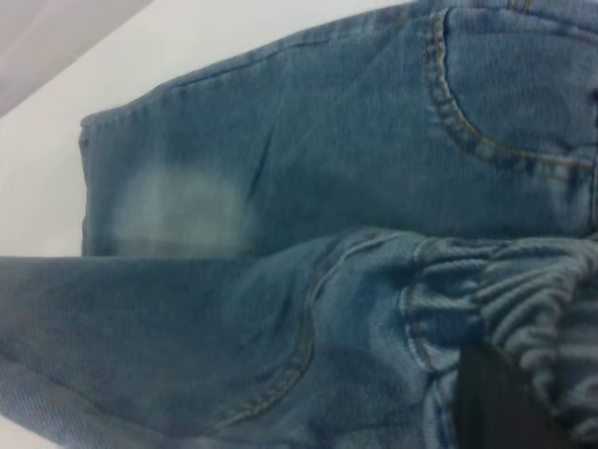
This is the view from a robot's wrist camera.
the spot at (121, 72) depth value	56.7 centimeters.
how much farther the spot at (149, 45) is than the spot at (241, 31)	9.7 centimeters.
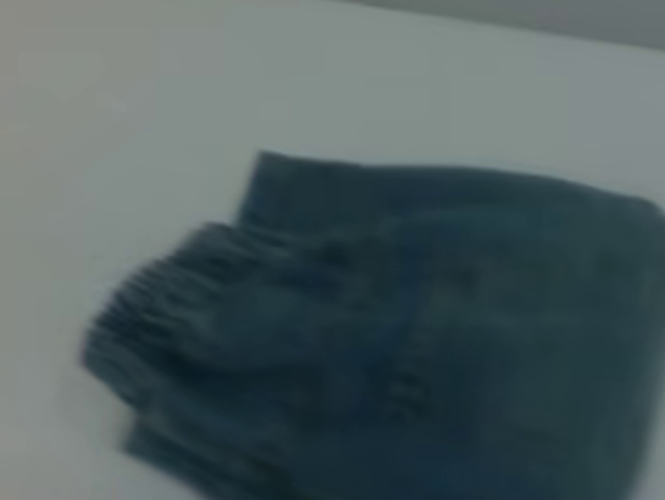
the spot at (316, 187) depth value	73.1 centimeters.
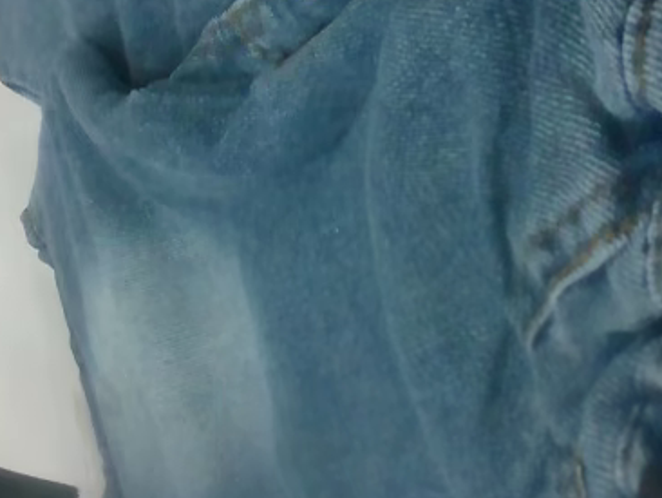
the spot at (485, 57) depth value	18.0 centimeters.
